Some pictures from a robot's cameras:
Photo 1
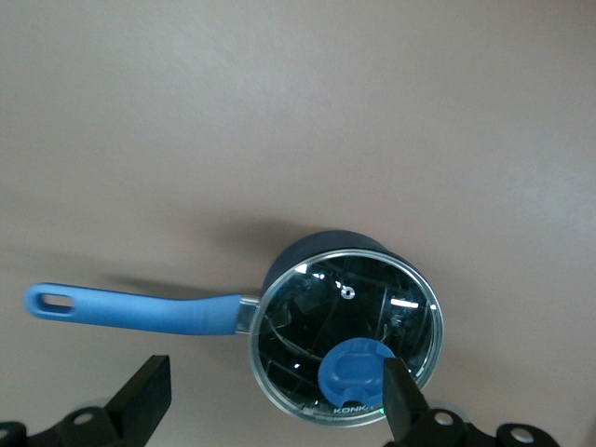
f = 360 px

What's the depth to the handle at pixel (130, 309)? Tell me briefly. Somewhere near 28.3 cm.
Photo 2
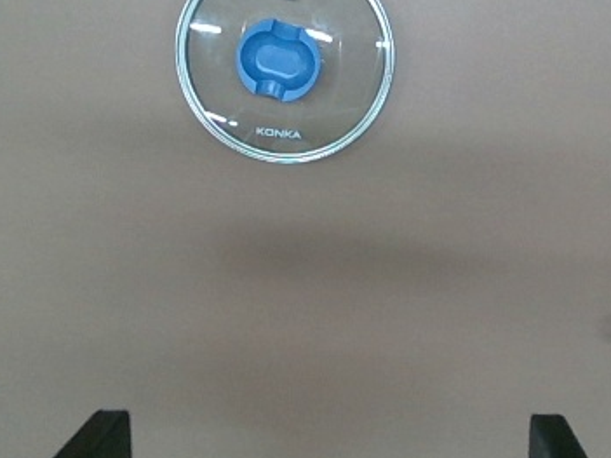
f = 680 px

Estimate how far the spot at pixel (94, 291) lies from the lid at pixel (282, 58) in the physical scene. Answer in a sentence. The distance is about 27.4 cm.
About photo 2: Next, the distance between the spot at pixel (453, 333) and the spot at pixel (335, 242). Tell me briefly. Somewhere around 13.5 cm.
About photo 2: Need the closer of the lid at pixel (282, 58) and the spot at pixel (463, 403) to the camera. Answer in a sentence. The lid at pixel (282, 58) is closest.
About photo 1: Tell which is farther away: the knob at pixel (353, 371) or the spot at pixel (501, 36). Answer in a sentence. The farther one is the spot at pixel (501, 36).
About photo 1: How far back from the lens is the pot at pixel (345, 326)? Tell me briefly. Estimated at 30.5 cm.
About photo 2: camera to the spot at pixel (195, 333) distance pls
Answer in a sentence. I'd estimate 61.6 cm.
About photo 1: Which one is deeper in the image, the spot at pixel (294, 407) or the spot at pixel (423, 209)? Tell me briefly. the spot at pixel (423, 209)
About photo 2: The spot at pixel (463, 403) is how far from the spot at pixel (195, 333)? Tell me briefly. Best guess: 25.0 cm.
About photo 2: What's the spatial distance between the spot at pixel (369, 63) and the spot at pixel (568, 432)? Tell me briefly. Just about 42.7 cm.
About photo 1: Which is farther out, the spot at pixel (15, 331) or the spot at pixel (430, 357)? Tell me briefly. The spot at pixel (15, 331), by depth.
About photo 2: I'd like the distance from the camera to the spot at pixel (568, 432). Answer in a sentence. The depth is 13.8 cm.
